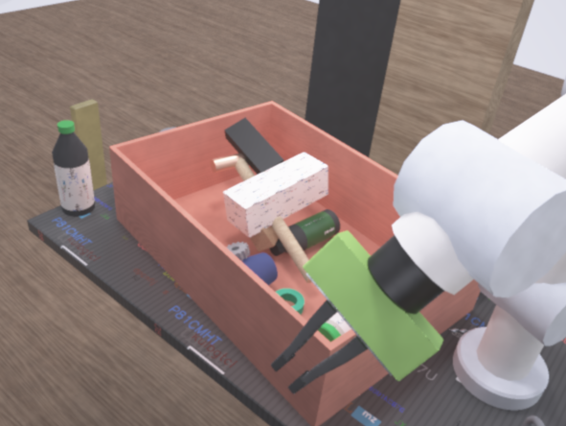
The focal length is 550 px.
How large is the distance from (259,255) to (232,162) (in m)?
0.22

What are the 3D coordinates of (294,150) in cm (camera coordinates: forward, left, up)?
(125.0, -2.6, 14.2)

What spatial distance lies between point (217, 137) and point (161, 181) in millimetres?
156

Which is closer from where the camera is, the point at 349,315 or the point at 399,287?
the point at 399,287

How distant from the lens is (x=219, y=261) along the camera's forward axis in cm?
84.6

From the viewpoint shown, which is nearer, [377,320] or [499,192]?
[499,192]

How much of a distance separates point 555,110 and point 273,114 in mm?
804

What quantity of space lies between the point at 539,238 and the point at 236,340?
1.863 ft

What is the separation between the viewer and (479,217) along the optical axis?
0.43 meters

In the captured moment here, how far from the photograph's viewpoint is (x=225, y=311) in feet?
2.92

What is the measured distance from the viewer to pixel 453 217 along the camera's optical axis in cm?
44.5

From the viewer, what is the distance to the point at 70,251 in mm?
1049

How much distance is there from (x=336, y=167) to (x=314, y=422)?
0.55 metres

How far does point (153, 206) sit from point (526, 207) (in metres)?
0.70

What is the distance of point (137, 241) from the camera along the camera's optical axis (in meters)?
1.09

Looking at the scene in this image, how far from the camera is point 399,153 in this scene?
2382mm

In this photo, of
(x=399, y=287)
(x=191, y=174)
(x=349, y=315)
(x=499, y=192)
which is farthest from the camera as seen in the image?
(x=191, y=174)

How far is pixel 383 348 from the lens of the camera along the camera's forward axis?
0.50 m

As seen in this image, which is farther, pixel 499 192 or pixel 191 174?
pixel 191 174

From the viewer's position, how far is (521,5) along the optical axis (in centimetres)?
183.7

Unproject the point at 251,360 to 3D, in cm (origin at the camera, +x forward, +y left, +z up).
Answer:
(87.6, 5.0, -23.2)

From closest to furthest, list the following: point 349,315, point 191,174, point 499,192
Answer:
point 499,192
point 349,315
point 191,174

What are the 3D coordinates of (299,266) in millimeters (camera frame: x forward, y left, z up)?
(985, -29, -94)
